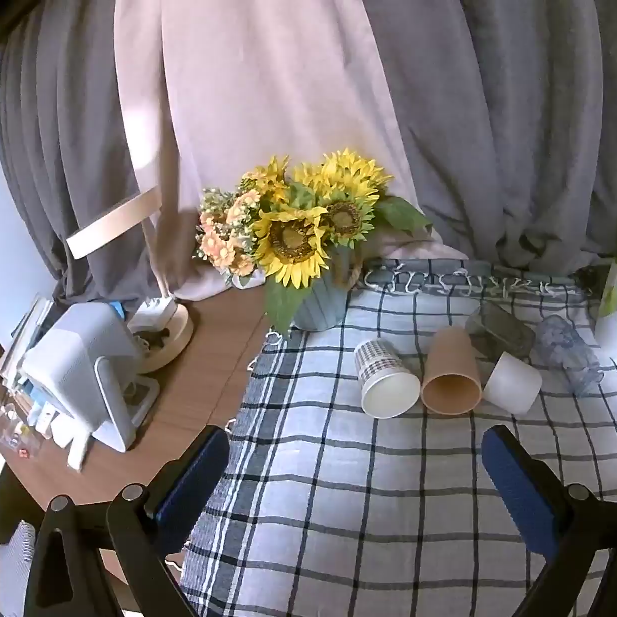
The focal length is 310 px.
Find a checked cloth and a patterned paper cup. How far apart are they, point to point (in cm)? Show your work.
Checked cloth: pixel (343, 530), depth ≈ 27.9 cm
Patterned paper cup: pixel (390, 387), depth ≈ 35.8 cm
Offset across the image ≈ 15.3 cm
Depth offset = 35.8 − 27.9 = 7.9 cm
Distance = √(offset across the image² + depth offset²) = √(15.3² + 7.9²) = 17.2 cm
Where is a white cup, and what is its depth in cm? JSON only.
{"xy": [513, 387], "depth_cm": 33.4}
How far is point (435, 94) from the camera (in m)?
0.331
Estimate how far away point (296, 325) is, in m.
0.523
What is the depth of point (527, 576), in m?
0.209
